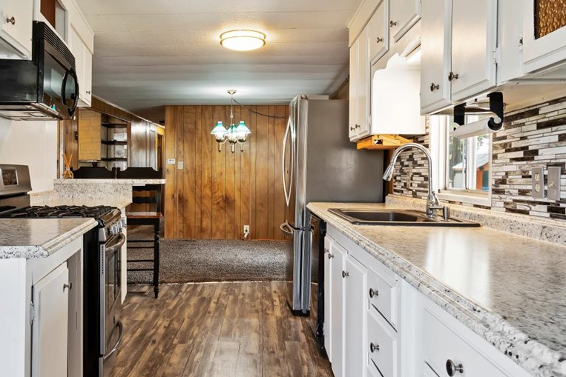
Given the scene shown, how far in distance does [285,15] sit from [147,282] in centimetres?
290

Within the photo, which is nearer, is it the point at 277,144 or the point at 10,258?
the point at 10,258

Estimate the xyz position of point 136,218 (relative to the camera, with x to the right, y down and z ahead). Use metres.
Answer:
(-1.37, 0.28, 3.85)

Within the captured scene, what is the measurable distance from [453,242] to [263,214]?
5480 mm

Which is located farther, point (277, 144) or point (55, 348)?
point (277, 144)

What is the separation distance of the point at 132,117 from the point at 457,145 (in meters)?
6.75

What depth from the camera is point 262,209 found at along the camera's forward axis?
22.8ft

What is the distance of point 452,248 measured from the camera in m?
1.42

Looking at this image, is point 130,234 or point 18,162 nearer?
point 18,162

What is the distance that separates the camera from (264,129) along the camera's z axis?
6882mm

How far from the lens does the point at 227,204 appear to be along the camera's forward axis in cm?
692

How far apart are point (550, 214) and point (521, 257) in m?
0.42

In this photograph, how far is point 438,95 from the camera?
5.71 ft

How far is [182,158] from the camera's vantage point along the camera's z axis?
6808 mm

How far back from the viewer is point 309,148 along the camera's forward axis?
11.3 feet

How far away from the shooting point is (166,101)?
6.45 metres

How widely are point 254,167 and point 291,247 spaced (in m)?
3.39

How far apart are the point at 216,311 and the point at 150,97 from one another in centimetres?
376

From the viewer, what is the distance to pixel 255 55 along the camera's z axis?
3.95 m

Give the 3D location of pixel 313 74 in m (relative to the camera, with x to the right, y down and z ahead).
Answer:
(0.32, -1.27, 4.71)

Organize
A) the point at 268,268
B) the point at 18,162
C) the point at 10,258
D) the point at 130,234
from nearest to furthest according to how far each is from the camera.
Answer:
1. the point at 10,258
2. the point at 18,162
3. the point at 268,268
4. the point at 130,234

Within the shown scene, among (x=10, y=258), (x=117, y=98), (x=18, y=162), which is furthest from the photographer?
(x=117, y=98)

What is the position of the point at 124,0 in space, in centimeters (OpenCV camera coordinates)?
(-104, -123, 263)
